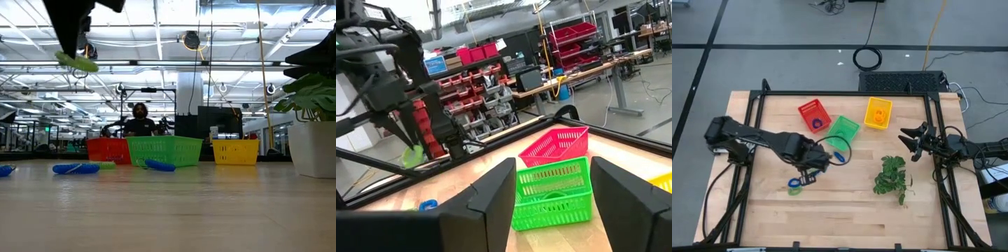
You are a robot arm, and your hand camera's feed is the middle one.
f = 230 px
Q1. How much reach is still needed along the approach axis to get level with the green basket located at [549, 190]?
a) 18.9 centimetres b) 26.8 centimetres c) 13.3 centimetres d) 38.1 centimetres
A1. b

